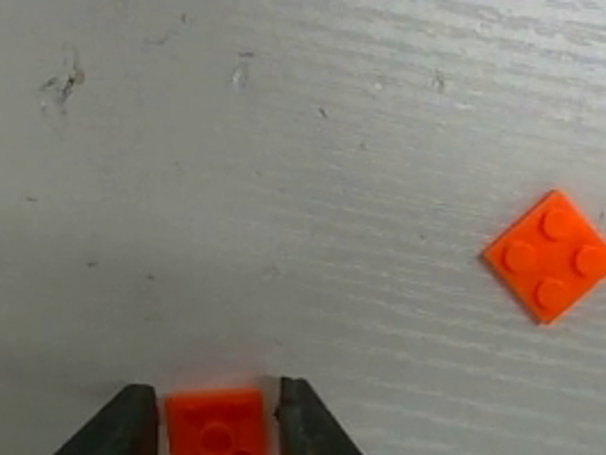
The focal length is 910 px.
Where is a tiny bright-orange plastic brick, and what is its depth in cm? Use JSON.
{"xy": [552, 257], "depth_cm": 14.6}
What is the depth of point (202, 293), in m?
0.151
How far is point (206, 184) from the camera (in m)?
0.149
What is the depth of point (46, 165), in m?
0.150
